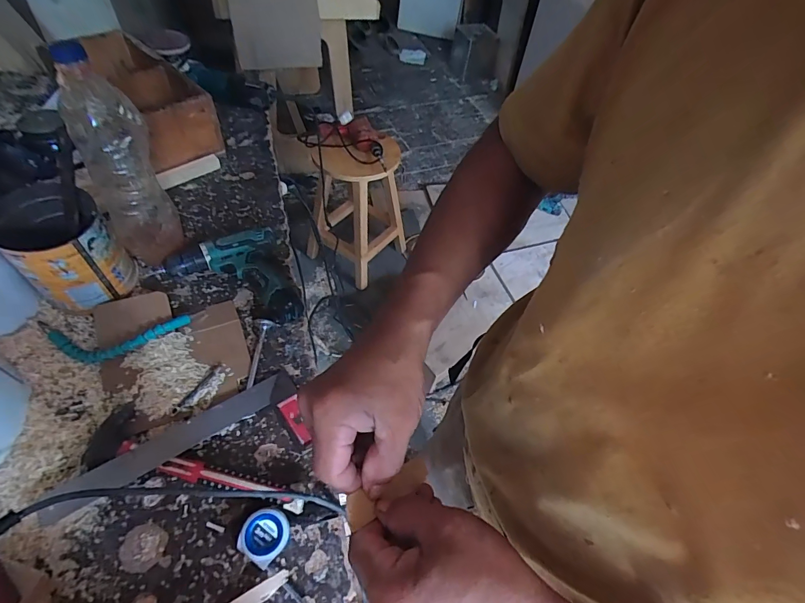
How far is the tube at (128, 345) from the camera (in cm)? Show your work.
Opposite edges: (45, 333), (191, 321)
True size across the view ≈ 21.4 cm
Size in the image = √((191 - 45)² + (333 - 321)²) = 146 px
Focal length ≈ 390 px
Distance = focal length · true size / size in the image = 390 · 21.4 / 146 = 57.2 cm
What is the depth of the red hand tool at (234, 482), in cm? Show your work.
Opposite edges: (157, 467), (288, 495)
True size across the view ≈ 16.8 cm
Size in the image = √((288 - 157)² + (495 - 467)²) = 134 px
Distance = focal length · true size / size in the image = 390 · 16.8 / 134 = 48.9 cm
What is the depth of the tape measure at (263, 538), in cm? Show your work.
Opposite edges: (284, 513), (246, 556)
True size across the view ≈ 6.8 cm
Size in the image = √((284 - 246)² + (556 - 513)²) = 57 px
Distance = focal length · true size / size in the image = 390 · 6.8 / 57 = 46.5 cm
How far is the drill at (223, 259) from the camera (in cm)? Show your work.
Opposite edges: (172, 254), (300, 317)
True size across the view ≈ 23.4 cm
Size in the image = √((300 - 172)² + (317 - 254)²) = 143 px
Distance = focal length · true size / size in the image = 390 · 23.4 / 143 = 63.8 cm
